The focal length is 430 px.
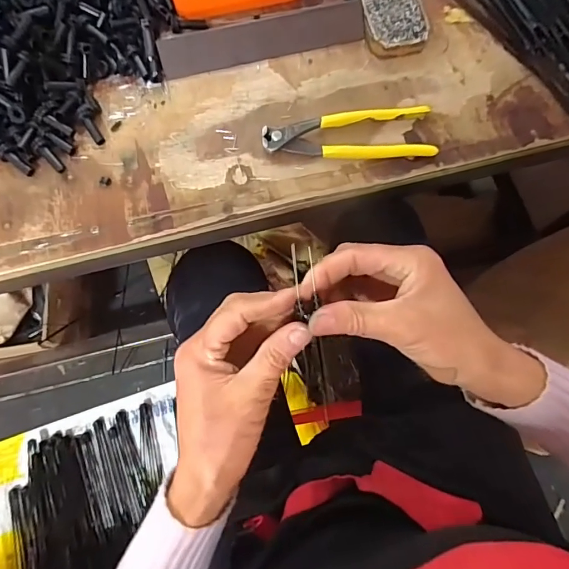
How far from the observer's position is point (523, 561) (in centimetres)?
24.2

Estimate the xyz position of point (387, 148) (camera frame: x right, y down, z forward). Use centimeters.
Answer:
(9.9, -13.2, 40.8)

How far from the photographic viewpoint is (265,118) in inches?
16.85

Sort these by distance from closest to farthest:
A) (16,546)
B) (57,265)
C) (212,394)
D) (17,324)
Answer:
(212,394)
(57,265)
(17,324)
(16,546)

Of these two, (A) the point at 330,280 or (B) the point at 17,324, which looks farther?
(B) the point at 17,324

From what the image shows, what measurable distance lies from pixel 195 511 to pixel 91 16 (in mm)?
469

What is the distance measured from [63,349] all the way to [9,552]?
463mm

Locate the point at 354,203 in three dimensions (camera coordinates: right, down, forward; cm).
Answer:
(8.1, -9.5, 49.6)

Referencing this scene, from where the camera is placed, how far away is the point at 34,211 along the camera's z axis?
404 millimetres

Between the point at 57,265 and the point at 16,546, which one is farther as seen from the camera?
the point at 16,546

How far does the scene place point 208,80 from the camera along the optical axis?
1.432 feet

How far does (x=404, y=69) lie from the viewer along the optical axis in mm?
436

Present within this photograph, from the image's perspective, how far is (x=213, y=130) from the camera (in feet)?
1.394

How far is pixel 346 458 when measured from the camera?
48.4cm

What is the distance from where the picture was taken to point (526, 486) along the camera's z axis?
0.470 meters

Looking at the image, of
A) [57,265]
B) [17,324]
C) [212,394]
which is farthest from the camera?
[17,324]

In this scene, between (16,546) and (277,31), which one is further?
(16,546)

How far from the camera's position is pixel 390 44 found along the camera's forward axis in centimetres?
42.0

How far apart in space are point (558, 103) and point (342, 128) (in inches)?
8.42

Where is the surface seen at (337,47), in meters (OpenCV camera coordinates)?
(0.057, -0.256, 0.443)

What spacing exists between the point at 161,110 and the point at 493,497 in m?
0.516

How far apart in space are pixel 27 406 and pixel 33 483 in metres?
0.171

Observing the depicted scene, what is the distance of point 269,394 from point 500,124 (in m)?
0.347
